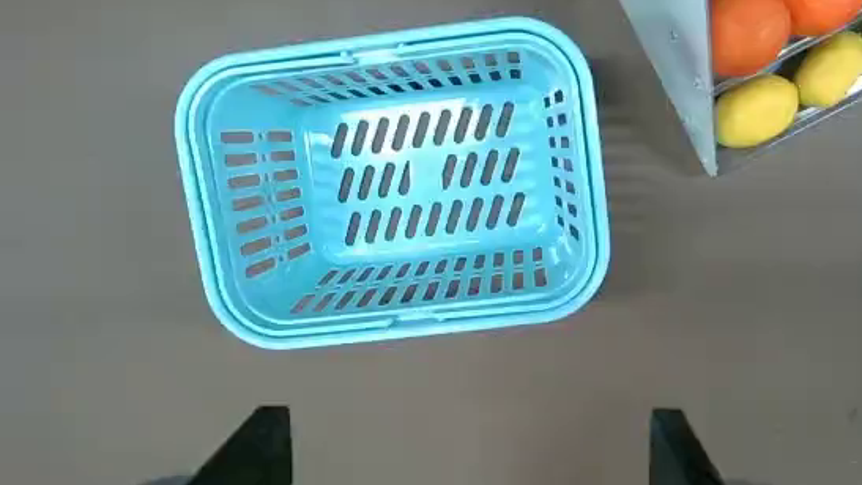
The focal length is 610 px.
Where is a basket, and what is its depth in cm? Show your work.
Pixel: (396, 44)
Edge pixels: (187, 208), (602, 161)
Apparent size = √((602 - 187)² + (208 - 161)²) = 418 px
Real size ≈ 32.1 cm
Distance = focal length · real size / apparent size = 610 · 32.1 / 418 = 46.8 cm
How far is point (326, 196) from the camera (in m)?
0.649
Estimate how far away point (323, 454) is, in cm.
68.8
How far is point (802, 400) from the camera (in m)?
0.667
